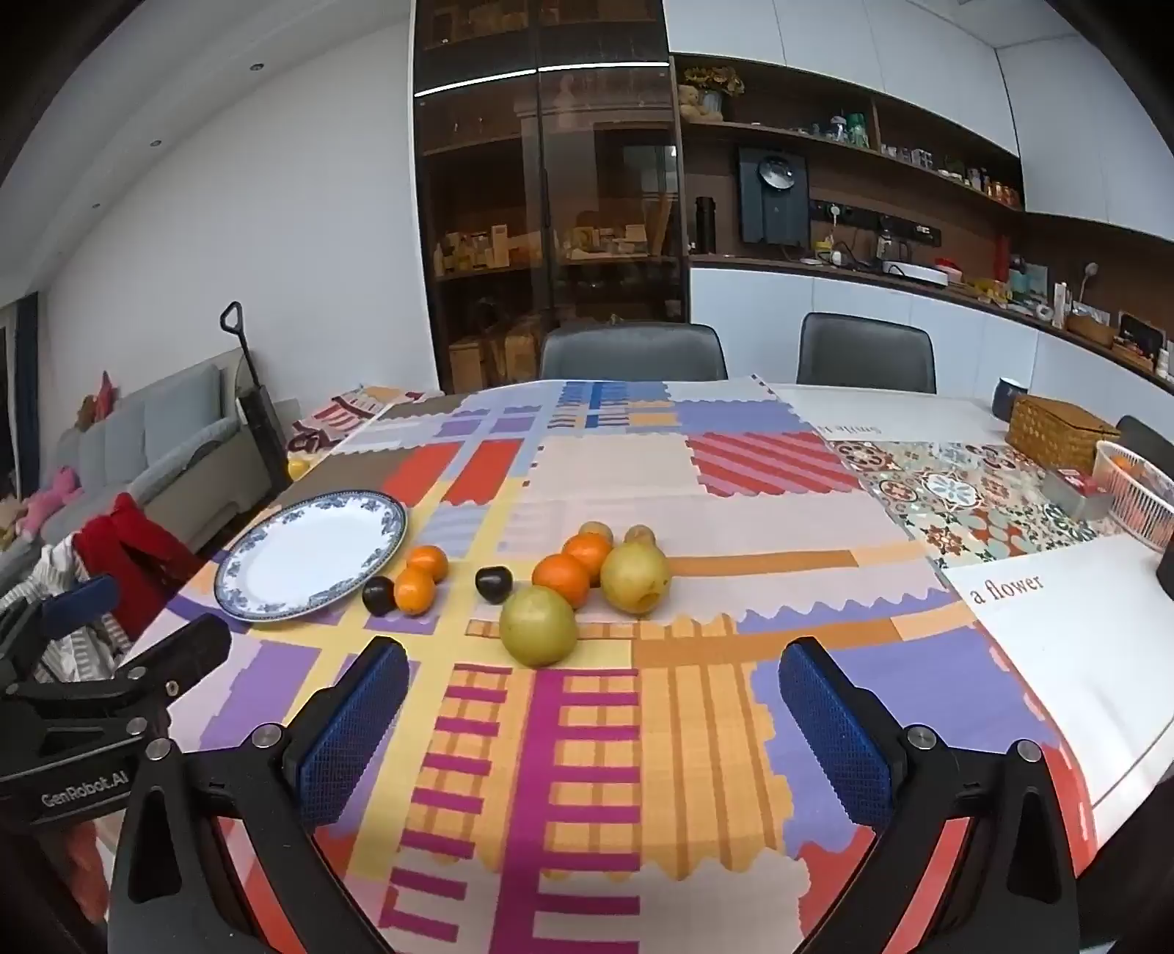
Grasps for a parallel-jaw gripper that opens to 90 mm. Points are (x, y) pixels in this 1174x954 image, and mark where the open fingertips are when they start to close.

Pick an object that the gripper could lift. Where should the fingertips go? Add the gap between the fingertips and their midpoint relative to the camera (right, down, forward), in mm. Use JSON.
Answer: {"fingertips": [[357, 608], [459, 569]], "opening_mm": 90, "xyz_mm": [-147, 65, 332]}

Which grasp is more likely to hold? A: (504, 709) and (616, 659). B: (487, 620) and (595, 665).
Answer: B

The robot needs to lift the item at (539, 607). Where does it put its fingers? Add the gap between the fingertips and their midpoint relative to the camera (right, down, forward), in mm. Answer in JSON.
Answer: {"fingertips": [[475, 648], [602, 622]], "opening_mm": 83, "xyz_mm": [-35, 82, 278]}

